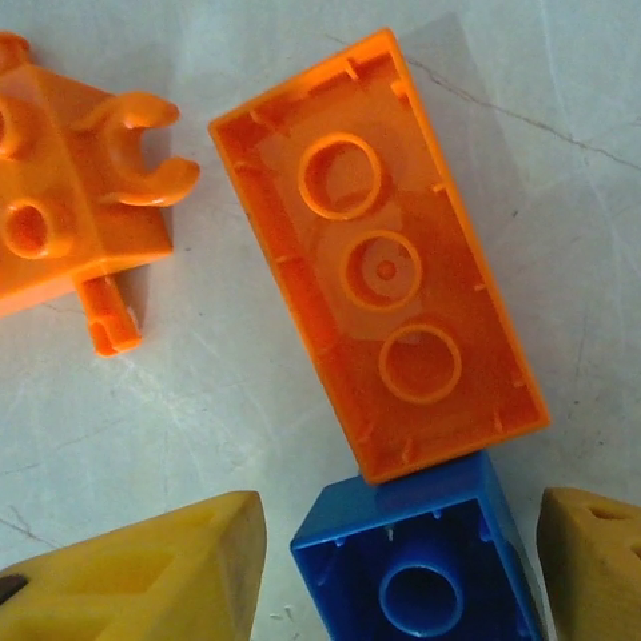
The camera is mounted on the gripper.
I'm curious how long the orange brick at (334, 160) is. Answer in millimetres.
approx. 63 mm
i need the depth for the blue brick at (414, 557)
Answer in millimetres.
approx. 80 mm
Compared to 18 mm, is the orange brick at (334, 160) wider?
yes
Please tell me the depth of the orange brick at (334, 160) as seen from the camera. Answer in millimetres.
approx. 84 mm
